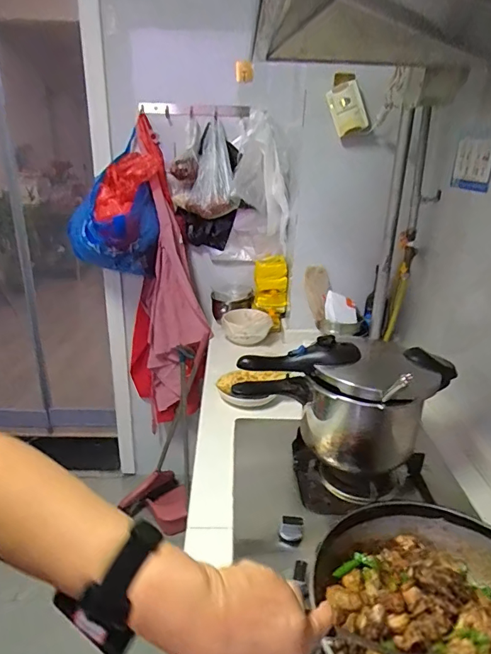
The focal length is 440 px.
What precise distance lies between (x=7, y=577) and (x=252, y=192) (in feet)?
5.393

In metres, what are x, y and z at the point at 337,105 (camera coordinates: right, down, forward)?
(0.253, -0.610, 1.208)

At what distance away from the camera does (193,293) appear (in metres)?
1.589

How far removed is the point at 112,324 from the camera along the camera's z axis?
6.137ft

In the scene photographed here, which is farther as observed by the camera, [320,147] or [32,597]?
[32,597]

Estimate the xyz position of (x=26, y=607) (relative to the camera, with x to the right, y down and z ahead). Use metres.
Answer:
(-0.760, 0.974, 1.528)

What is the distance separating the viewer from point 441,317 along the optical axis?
134.6 centimetres

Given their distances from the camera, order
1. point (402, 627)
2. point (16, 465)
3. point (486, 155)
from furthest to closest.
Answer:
point (486, 155) > point (402, 627) > point (16, 465)

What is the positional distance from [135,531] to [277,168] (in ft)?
4.289

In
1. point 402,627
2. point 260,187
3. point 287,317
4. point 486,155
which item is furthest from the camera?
point 287,317

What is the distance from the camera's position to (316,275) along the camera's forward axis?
4.501ft

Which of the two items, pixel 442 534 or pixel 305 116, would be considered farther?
pixel 305 116

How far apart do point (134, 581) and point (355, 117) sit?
1230 mm

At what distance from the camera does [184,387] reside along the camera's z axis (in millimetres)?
1694

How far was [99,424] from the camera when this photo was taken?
2.265 m

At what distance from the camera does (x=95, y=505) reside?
33.4 centimetres

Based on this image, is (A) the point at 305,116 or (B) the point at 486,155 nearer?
(B) the point at 486,155

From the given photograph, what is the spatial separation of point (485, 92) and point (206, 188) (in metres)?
0.829

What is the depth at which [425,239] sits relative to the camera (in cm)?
125.8

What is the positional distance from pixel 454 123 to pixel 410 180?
0.177 metres

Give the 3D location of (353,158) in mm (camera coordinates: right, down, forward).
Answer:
(317, -494, 1290)

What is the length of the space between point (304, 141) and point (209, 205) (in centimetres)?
37.3

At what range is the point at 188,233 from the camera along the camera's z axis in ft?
5.223
